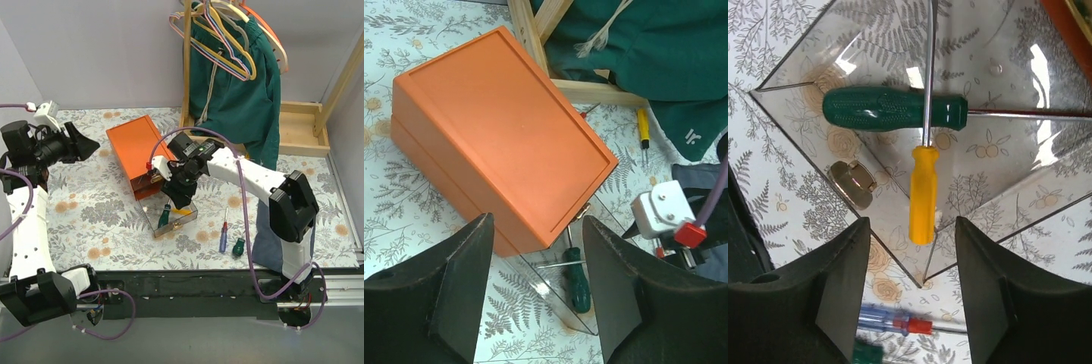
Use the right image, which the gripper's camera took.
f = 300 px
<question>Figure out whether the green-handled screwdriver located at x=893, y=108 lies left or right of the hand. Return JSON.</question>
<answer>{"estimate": "left"}</answer>
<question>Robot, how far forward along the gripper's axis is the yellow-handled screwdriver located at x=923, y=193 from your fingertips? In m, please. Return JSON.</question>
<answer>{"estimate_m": 0.041}</answer>
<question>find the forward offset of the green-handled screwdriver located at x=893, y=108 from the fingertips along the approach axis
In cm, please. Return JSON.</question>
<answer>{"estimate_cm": 8.1}</answer>
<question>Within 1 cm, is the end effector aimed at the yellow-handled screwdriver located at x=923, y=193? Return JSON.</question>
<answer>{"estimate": false}</answer>
